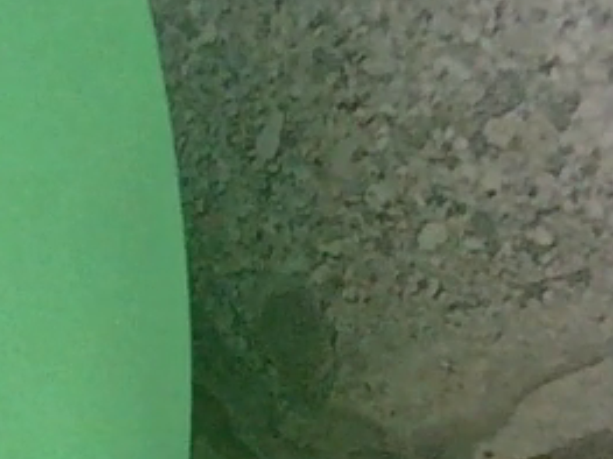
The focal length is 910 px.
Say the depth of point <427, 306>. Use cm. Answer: ~9.3 cm
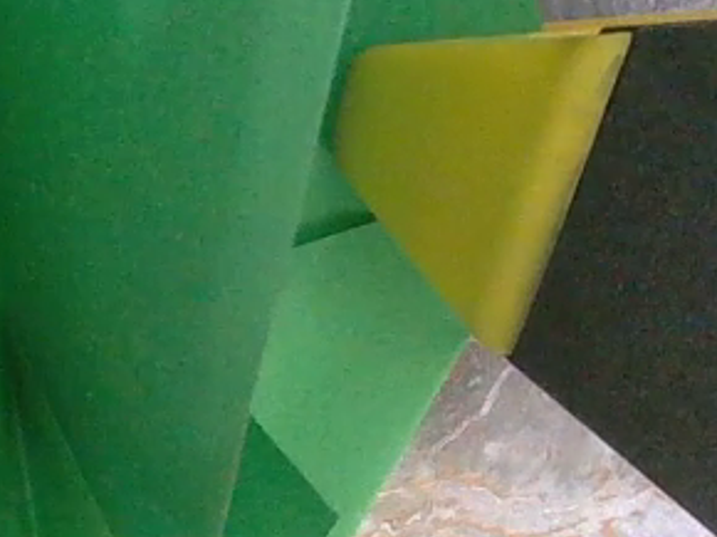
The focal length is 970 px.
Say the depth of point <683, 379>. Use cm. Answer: ~9.6 cm
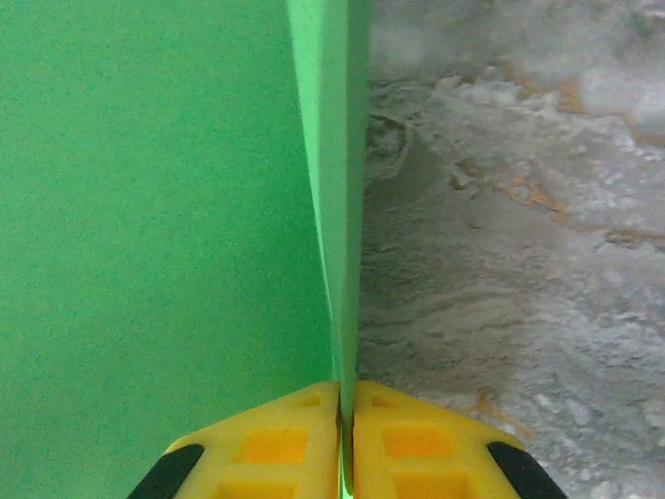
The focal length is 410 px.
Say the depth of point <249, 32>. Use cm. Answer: ~10.2 cm
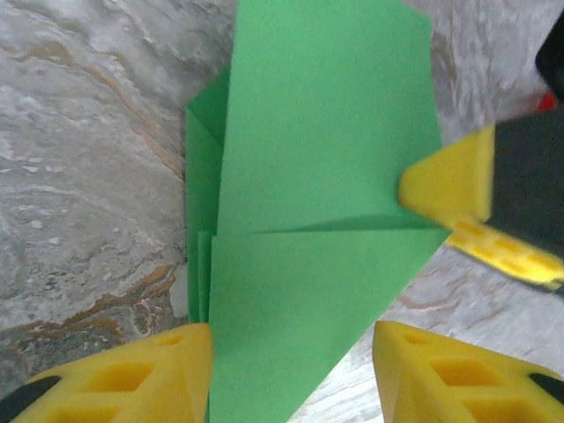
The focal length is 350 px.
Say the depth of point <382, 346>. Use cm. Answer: ~8.5 cm
